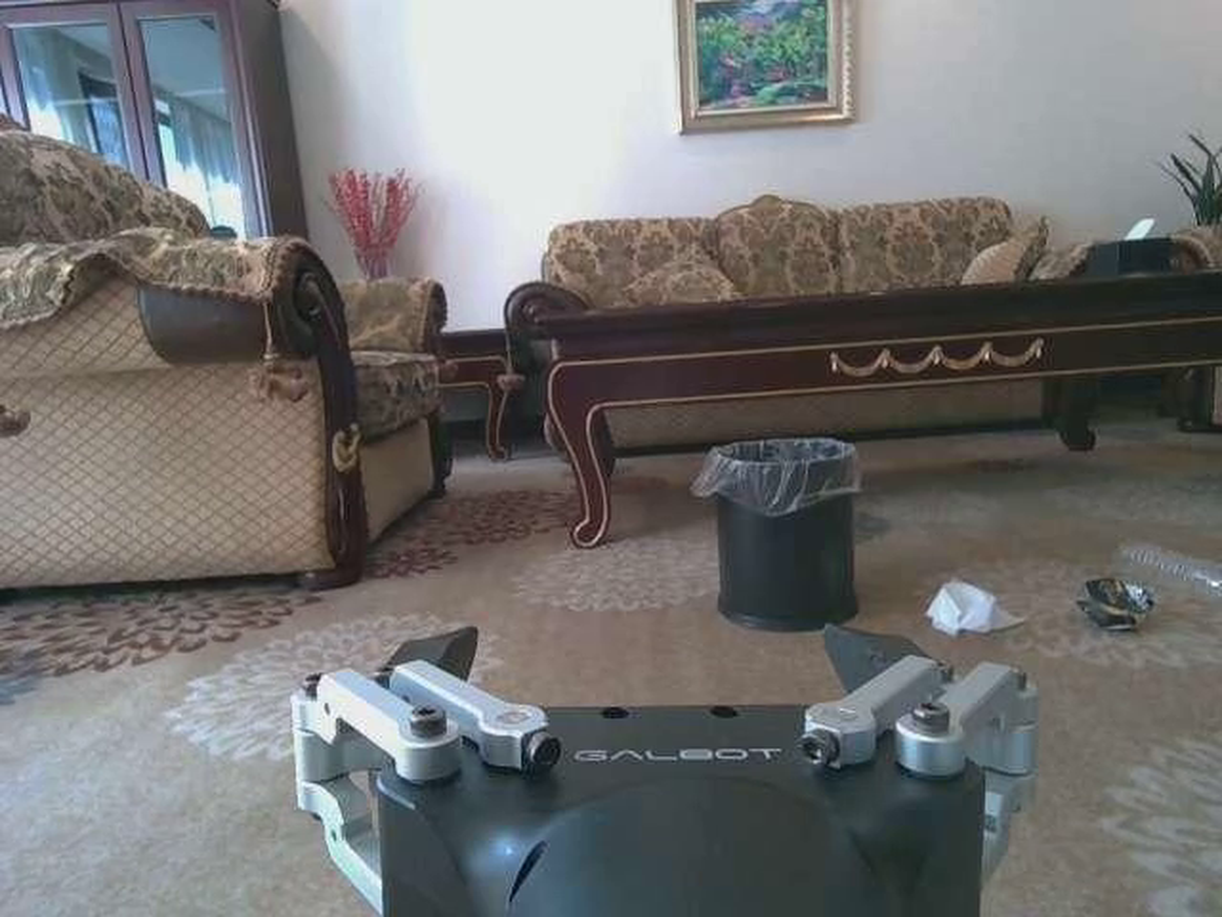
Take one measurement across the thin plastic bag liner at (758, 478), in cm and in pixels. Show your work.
Physical span ≈ 24.3 cm
Endpoints: (697, 478), (860, 478)
Apparent span = 860 - 697 = 163 px
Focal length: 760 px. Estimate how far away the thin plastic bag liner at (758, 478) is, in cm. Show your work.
Distance from the camera = focal length * physical span / apparent span = 760 * 24.3 / 163 = 113.3 cm
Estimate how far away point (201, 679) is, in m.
1.102
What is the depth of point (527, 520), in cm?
193.9
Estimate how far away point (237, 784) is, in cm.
82.0
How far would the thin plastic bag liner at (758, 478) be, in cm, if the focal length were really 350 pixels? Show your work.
Distance from the camera = focal length * physical span / apparent span = 350 * 24.3 / 163 = 52.2 cm
